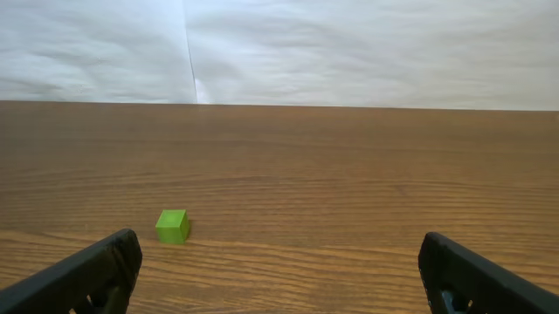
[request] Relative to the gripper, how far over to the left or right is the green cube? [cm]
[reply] left: 11.6 centimetres
